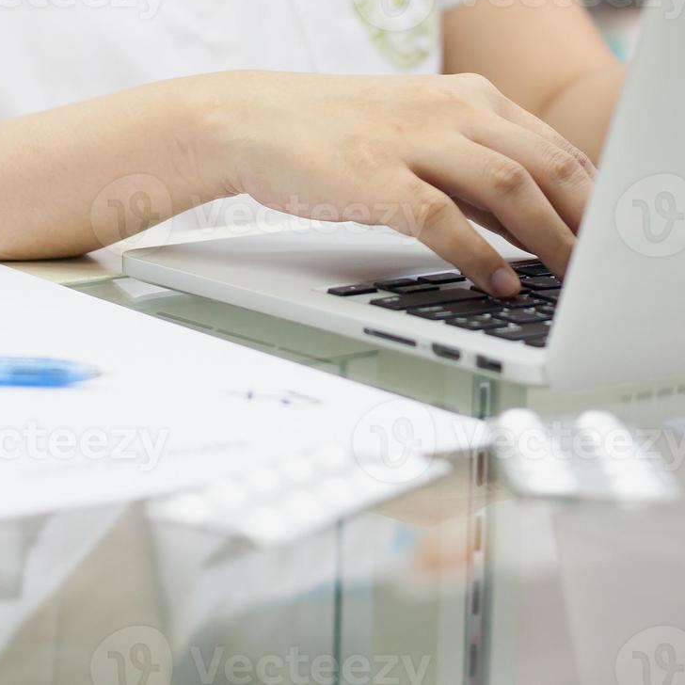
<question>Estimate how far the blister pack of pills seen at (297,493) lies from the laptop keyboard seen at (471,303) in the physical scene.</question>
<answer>0.167 m</answer>
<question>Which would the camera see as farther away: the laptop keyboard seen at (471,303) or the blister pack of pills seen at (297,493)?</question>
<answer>the laptop keyboard</answer>
